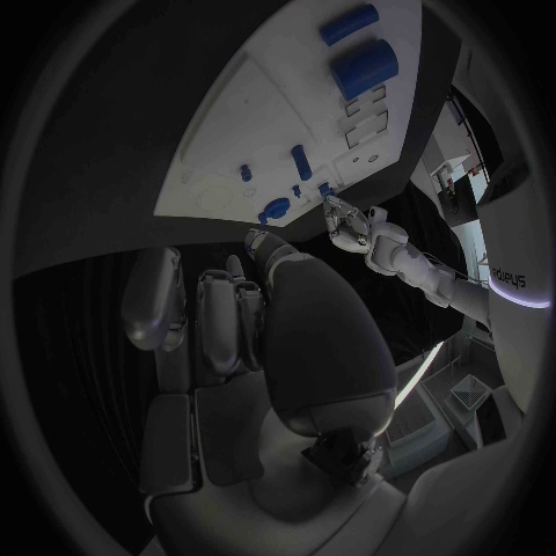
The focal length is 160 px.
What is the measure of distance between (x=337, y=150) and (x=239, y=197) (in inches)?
7.21

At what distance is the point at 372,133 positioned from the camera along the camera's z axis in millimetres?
166

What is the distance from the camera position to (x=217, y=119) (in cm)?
10.3

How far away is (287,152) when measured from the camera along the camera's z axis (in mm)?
178

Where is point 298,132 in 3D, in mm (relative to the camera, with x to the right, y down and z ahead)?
(29, -136, 152)

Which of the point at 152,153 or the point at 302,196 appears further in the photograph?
the point at 302,196

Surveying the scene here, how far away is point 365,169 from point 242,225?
0.326 meters

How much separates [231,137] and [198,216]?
0.162 meters

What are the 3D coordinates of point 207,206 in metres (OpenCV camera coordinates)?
(-0.113, -0.097, 0.243)

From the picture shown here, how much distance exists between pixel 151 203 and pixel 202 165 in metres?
0.103

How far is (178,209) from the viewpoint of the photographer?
209 millimetres

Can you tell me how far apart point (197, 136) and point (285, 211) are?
265mm

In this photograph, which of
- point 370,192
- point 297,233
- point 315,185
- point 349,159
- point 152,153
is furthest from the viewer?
point 297,233

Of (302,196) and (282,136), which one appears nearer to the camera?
(282,136)

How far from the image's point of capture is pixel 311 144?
0.175 meters

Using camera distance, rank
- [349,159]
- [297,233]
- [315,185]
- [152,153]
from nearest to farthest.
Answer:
[152,153] < [349,159] < [315,185] < [297,233]

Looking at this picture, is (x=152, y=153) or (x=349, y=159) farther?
(x=349, y=159)

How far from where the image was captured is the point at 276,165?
19.6cm

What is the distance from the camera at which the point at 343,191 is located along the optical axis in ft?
1.345

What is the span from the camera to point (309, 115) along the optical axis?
141mm

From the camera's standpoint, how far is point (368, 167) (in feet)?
0.954

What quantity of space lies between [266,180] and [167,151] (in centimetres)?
15.8

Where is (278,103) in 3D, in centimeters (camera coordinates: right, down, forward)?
(0.5, -12.9, 11.0)
